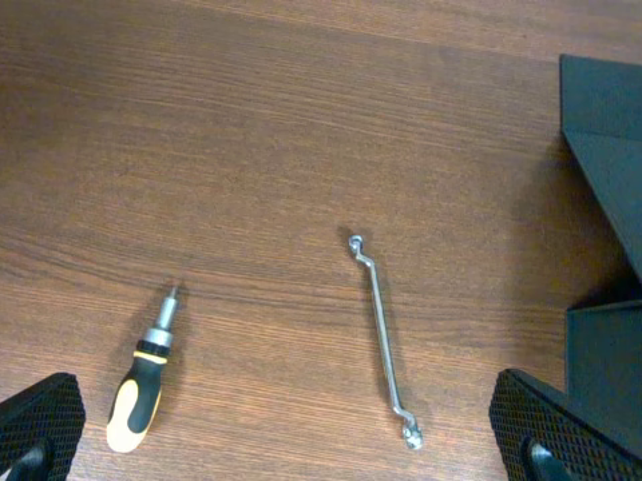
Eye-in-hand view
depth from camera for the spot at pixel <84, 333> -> 32.2 cm
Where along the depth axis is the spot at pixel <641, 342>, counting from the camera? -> 29.2 cm
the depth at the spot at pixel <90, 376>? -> 31.5 cm
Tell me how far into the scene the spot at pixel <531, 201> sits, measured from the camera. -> 38.8 cm
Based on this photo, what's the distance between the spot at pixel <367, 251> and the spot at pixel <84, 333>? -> 23.2 cm
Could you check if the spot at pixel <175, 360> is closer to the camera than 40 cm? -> Yes
